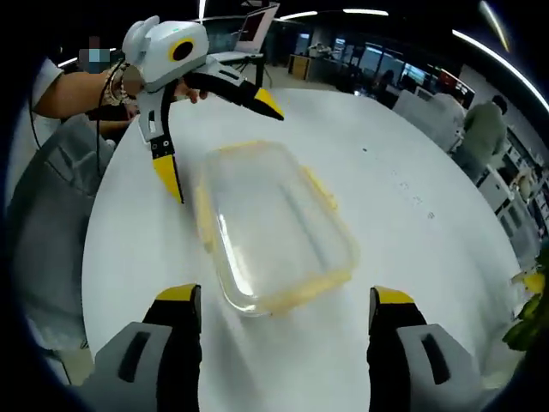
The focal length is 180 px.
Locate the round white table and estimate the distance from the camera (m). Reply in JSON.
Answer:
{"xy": [411, 257], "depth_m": 0.211}

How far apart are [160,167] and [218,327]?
6.40 inches

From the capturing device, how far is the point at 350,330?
149 mm

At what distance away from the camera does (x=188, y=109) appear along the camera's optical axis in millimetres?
445

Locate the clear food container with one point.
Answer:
(274, 232)

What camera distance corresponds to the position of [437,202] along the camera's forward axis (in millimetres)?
304

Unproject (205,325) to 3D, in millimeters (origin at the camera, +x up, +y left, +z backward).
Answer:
(-114, 75, -140)

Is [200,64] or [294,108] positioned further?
[294,108]

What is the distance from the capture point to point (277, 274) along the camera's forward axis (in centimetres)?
18.5

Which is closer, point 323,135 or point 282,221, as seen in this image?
point 282,221

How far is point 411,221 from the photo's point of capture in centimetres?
25.5

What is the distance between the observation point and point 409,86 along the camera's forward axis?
2891 mm

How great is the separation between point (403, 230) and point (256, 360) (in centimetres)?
26.9

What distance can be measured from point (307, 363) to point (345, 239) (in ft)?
0.508

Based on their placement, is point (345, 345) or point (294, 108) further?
point (294, 108)

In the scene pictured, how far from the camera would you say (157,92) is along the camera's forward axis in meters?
0.125

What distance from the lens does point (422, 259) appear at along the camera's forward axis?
0.688 feet

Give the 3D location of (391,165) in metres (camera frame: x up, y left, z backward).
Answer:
(0.103, -0.255, -0.359)

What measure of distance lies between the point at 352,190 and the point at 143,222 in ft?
1.063
